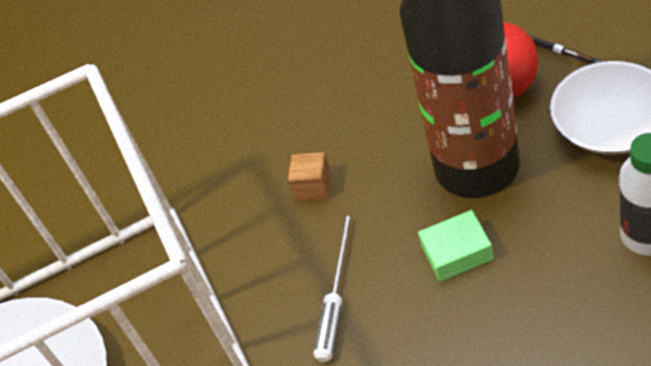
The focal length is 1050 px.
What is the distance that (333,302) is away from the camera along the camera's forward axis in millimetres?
835

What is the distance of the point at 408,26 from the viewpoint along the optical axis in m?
0.762

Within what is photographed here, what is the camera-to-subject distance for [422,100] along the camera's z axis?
82.2 cm

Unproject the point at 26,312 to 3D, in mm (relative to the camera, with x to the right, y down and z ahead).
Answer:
(-247, 107, 892)

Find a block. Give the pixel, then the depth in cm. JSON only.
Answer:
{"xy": [310, 177], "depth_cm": 90.4}

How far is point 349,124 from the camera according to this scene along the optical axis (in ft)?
3.195

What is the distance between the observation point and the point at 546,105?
36.84 inches

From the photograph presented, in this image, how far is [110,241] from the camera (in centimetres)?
93.5

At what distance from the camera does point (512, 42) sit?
2.970 ft

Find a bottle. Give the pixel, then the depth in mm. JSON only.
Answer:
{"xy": [650, 196], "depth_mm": 758}

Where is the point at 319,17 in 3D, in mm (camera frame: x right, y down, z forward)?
(-6, -171, 1078)

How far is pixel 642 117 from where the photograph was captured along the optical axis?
898mm
